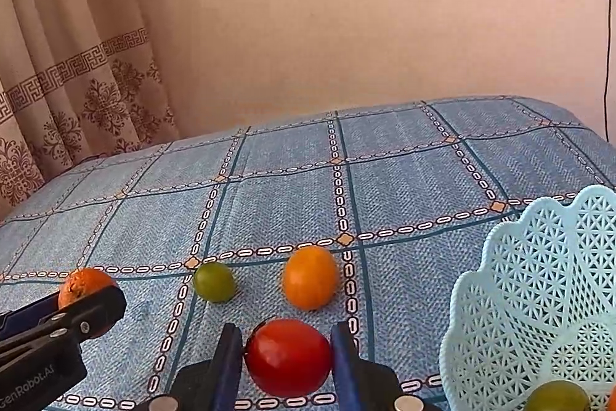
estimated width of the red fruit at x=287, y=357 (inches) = 1.0
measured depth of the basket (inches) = 7.0
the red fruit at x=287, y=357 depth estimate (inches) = 4.3
